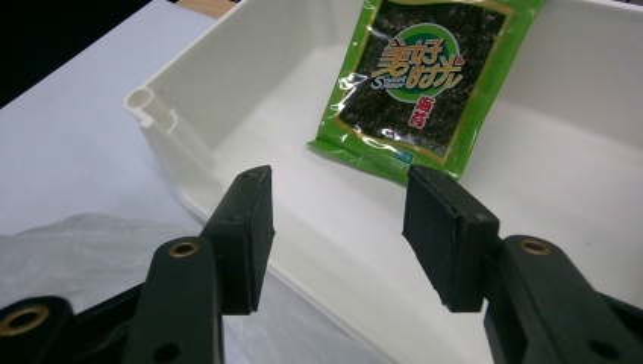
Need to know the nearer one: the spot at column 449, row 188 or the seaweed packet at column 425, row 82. The spot at column 449, row 188.
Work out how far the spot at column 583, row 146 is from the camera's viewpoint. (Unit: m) Approx. 0.220 m.
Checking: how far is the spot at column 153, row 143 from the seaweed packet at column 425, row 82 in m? Approx. 0.173 m.
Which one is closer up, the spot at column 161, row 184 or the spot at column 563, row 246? The spot at column 563, row 246.
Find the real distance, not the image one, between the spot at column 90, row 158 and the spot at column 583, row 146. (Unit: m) Approx. 0.397 m.
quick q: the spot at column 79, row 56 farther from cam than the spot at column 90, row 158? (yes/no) Yes.
